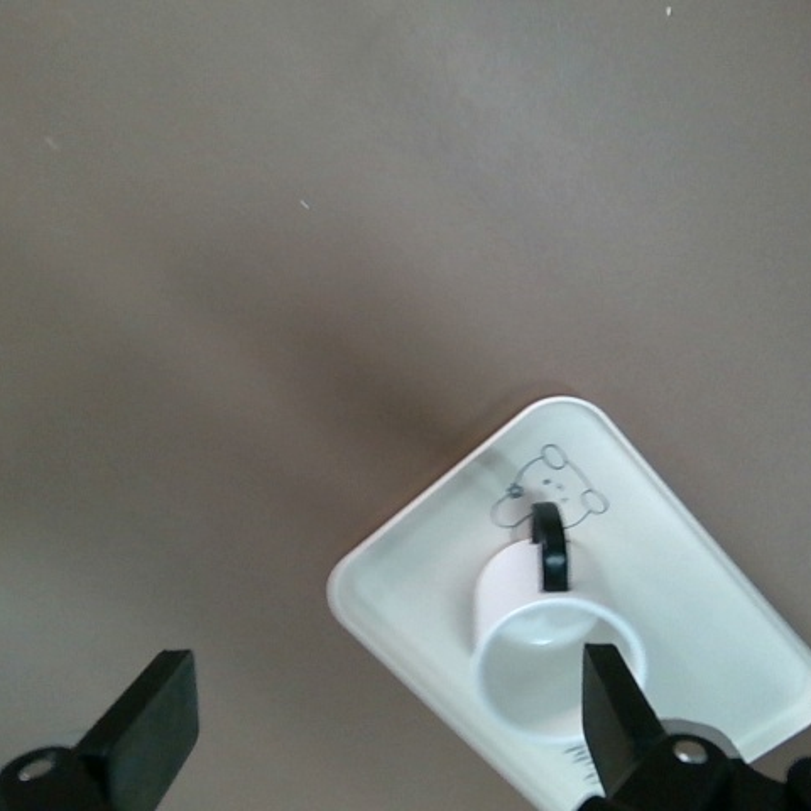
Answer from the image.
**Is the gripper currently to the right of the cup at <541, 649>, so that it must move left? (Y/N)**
N

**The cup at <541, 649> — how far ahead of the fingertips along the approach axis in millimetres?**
271 millimeters

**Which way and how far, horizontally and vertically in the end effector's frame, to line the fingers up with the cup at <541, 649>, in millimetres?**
83 millimeters to the right and 124 millimeters down

